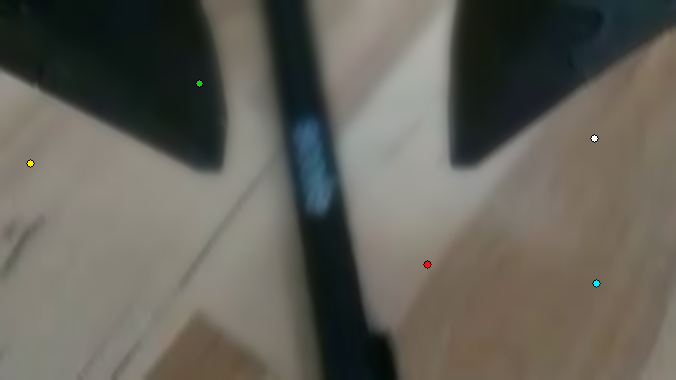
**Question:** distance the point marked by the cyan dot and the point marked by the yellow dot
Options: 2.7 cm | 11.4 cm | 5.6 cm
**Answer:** 11.4 cm

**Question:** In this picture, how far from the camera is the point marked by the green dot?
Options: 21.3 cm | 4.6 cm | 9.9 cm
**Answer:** 9.9 cm

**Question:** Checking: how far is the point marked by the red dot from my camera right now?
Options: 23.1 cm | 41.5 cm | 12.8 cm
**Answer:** 12.8 cm

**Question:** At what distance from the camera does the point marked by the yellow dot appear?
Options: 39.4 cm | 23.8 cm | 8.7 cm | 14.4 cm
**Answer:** 14.4 cm

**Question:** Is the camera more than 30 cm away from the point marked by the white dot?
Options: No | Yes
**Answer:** No

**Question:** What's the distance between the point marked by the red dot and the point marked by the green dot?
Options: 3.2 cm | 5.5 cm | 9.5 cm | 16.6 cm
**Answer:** 5.5 cm

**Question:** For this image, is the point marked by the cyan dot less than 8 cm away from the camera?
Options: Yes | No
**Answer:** No

